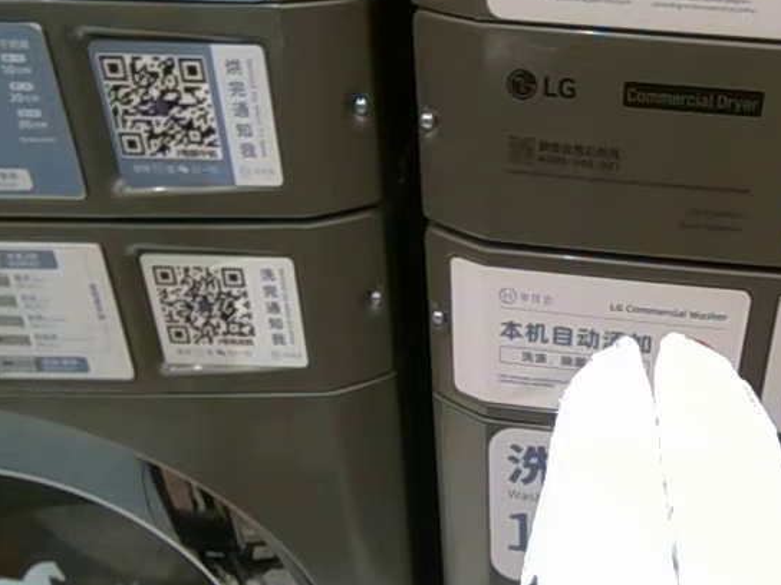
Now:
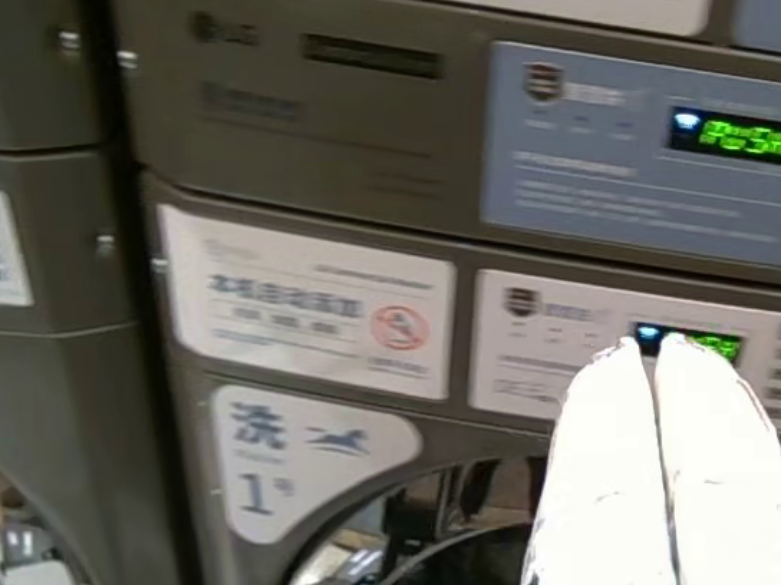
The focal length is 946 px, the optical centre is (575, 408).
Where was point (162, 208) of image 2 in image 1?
[457, 262]
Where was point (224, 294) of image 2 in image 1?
[513, 340]
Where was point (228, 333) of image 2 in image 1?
[513, 377]
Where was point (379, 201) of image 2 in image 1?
[684, 238]
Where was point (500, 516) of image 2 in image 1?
hidden
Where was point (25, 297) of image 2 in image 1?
[303, 359]
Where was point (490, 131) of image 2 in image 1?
out of view
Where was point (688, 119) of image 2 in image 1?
out of view
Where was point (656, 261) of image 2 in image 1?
out of view
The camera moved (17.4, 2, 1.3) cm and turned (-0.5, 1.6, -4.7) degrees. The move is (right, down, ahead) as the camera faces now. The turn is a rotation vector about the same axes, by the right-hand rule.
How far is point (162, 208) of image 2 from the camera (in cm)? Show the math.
In image 1: (457, 262)
Lens distortion: small
With the camera's turn undone = (457, 262) rotated by (0.5, -1.6, 4.7) degrees = (443, 243)
Parallax in x = 443 - 162 = 281 px
Pixels from centre = 443 - 575 = -132 px
Depth = (focal length · move right - pixels from centre · move ahead) / parallax = (946 · 17.4 - (-132) · 1.3) / 281 = (16460.4 - (-171.6)) / 281 = 16632 / 281 = 59.2 cm
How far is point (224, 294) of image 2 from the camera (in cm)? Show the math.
In image 1: (513, 340)
Lens distortion: small
With the camera's turn undone = (513, 340) rotated by (0.5, -1.6, 4.7) degrees = (493, 326)
Parallax in x = 493 - 224 = 269 px
Pixels from centre = 493 - 575 = -82 px
Depth = (focal length · move right - pixels from centre · move ahead) / parallax = (946 · 17.4 - (-82) · 1.3) / 269 = (16460.4 - (-106.6)) / 269 = 16567 / 269 = 61.6 cm
